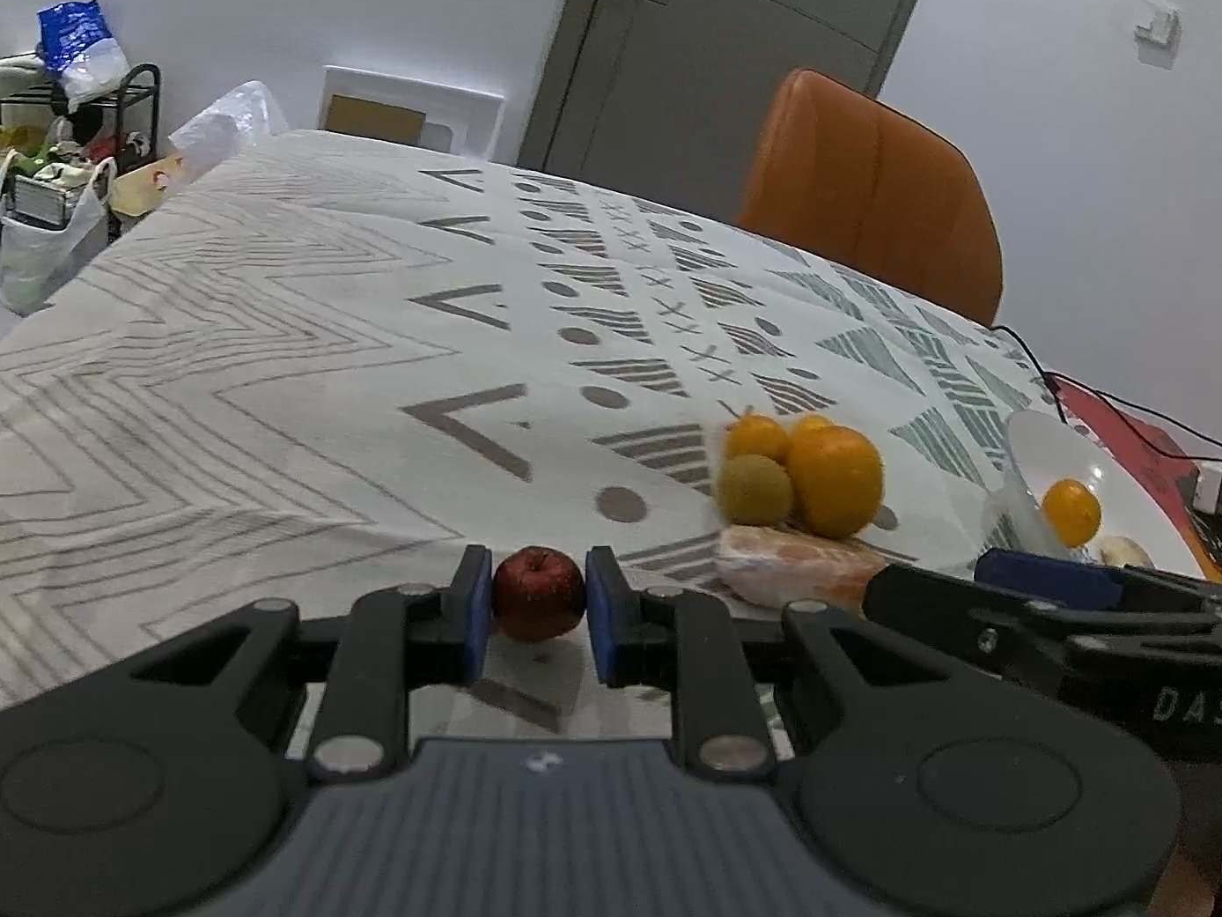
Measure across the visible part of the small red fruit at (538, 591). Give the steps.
Real size ≈ 2.1 cm
Edges: (538, 547), (538, 642)
Size in the image = 642 - 547 = 95 px
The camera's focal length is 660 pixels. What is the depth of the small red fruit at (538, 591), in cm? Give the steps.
Distance = focal length · real size / size in the image = 660 · 2.1 / 95 = 14.6 cm
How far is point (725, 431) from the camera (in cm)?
25.8
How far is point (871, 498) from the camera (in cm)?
21.7
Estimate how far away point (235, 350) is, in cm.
21.6
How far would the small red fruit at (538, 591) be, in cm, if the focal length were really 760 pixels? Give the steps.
Distance = focal length · real size / size in the image = 760 · 2.1 / 95 = 16.8 cm
